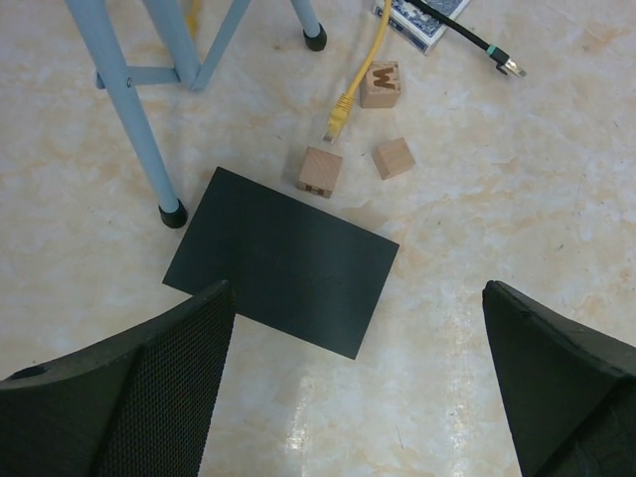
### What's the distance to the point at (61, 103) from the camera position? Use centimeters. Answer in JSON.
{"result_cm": 36.8}

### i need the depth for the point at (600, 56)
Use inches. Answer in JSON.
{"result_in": 16.2}

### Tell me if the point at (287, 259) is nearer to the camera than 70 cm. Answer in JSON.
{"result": true}

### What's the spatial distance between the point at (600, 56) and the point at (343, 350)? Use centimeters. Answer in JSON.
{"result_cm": 39.3}

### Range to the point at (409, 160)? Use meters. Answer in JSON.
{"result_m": 0.358}

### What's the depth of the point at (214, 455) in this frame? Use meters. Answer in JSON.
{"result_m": 0.343}

